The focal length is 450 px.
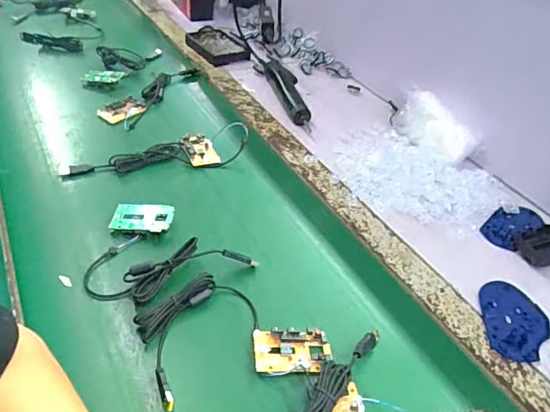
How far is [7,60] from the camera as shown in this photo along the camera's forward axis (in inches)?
39.12

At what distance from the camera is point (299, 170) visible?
2.325ft

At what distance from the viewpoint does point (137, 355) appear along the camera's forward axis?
439 mm

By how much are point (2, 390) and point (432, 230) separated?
542mm

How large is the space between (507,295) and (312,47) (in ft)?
2.497

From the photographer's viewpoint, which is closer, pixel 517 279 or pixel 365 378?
pixel 365 378

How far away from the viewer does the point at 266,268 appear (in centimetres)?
55.9

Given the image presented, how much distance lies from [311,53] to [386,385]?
2.646 feet

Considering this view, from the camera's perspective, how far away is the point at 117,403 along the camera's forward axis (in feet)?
1.319

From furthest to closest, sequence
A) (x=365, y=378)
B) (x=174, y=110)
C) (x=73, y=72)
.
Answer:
(x=73, y=72) > (x=174, y=110) > (x=365, y=378)

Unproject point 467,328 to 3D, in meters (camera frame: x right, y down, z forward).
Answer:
(0.213, 0.136, 0.509)

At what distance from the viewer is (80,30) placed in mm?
1129

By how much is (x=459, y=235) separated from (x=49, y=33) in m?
0.983

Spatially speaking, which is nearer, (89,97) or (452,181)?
(452,181)

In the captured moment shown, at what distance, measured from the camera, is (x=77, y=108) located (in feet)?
2.750

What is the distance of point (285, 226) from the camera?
2.002 feet

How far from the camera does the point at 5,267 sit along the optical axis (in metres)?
0.514

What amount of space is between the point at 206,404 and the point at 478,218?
46.8cm

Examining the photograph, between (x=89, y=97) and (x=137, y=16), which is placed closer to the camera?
(x=89, y=97)

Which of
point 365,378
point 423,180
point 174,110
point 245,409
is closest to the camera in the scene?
point 245,409

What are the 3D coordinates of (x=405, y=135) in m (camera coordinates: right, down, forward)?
(0.229, -0.123, 0.812)

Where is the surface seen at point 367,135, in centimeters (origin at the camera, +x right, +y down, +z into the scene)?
(16.6, -12.7, 82.8)

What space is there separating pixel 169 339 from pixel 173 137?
0.381m
